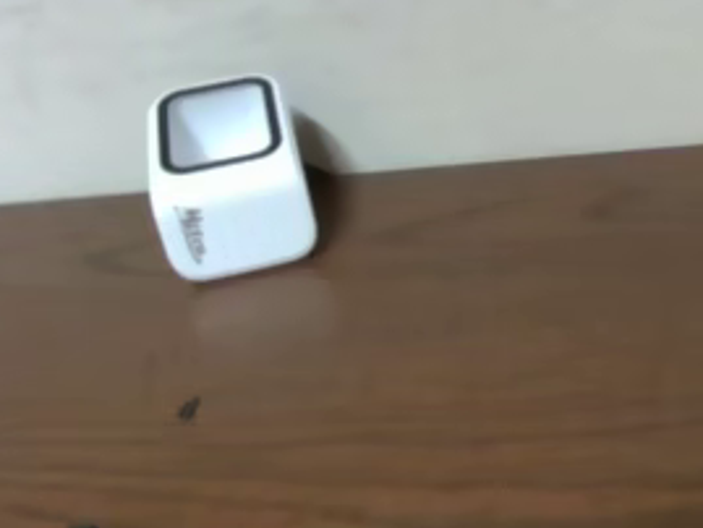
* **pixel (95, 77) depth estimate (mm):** 650
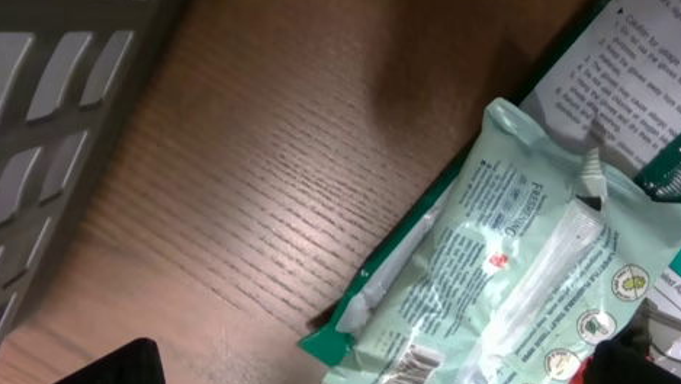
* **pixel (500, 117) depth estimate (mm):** 157
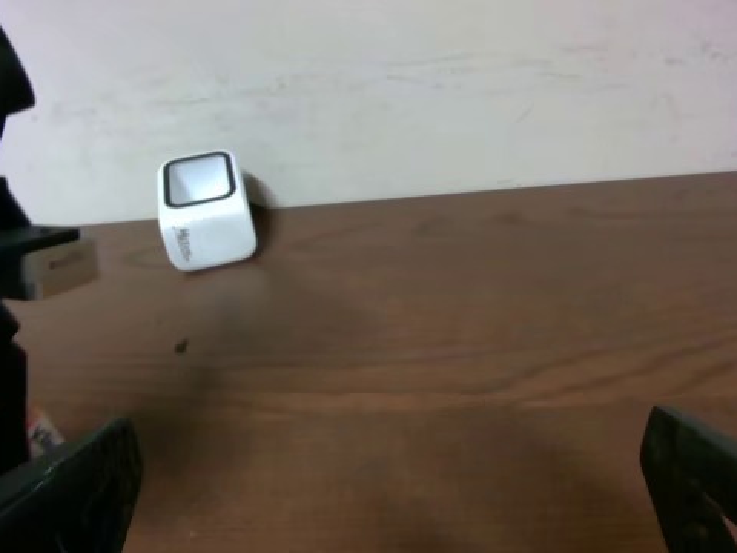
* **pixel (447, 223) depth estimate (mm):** 530
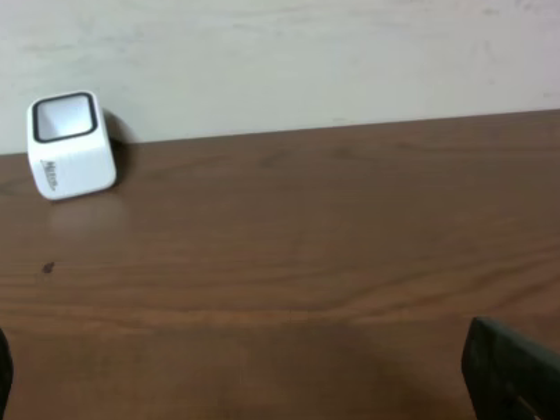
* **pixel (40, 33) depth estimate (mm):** 519
